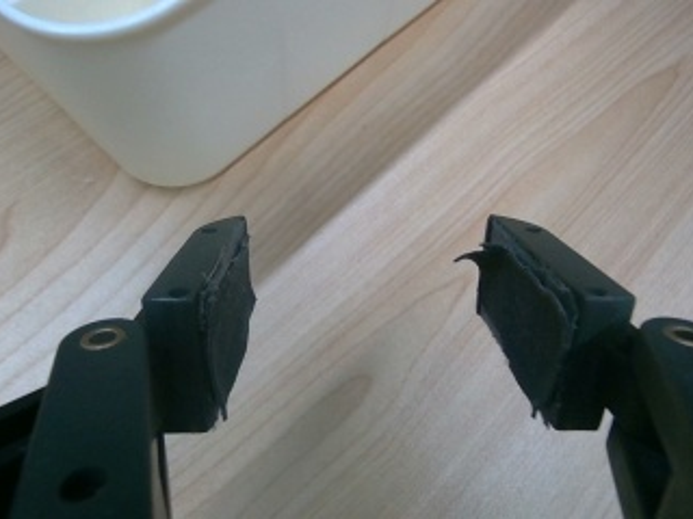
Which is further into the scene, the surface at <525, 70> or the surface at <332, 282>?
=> The surface at <525, 70>.
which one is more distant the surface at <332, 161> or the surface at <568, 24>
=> The surface at <568, 24>.
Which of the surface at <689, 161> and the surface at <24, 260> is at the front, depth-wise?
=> The surface at <24, 260>.
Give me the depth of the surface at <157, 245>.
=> 0.163 m.
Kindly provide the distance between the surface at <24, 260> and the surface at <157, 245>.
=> 0.045 m.
